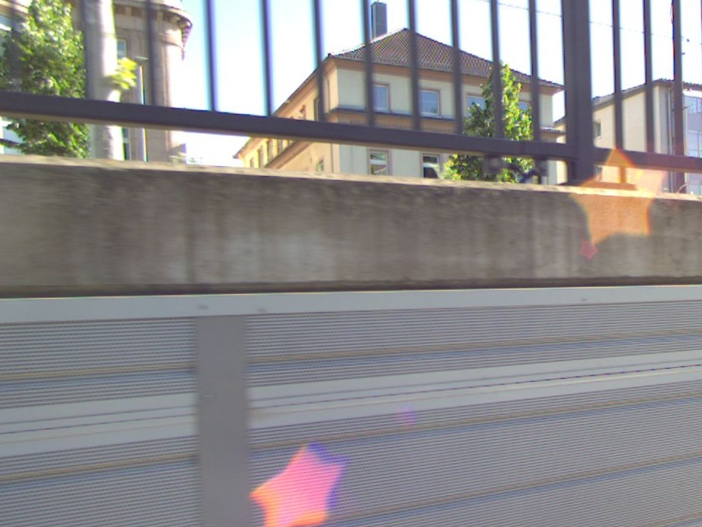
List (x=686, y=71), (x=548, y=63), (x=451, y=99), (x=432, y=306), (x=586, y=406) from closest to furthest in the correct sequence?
(x=432, y=306), (x=586, y=406), (x=451, y=99), (x=548, y=63), (x=686, y=71)

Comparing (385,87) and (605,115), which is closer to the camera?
(385,87)

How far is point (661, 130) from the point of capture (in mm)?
2362

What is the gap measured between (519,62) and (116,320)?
4.22 ft

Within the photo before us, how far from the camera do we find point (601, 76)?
2.28m

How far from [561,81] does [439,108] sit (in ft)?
1.31

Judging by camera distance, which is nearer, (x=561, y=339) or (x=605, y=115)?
(x=561, y=339)

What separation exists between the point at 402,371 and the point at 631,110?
1.19 meters

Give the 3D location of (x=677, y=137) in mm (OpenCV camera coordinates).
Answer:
(1005, -379, 2255)

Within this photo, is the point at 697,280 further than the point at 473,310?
Yes

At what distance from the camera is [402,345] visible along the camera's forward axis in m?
1.74

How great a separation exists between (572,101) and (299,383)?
45.7 inches

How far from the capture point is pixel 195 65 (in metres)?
1.94

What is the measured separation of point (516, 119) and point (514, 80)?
135 millimetres

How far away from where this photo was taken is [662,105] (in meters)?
2.34

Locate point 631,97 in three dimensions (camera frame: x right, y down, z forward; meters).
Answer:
(0.86, -0.50, 2.28)

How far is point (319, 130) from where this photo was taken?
1904 mm

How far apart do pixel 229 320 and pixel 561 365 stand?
0.85m

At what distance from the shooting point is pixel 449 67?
2081 mm

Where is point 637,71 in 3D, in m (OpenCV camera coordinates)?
(0.87, -0.57, 2.27)

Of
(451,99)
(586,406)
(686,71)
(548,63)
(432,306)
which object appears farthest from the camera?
(686,71)

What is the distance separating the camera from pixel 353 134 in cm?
194

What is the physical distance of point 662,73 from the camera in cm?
236
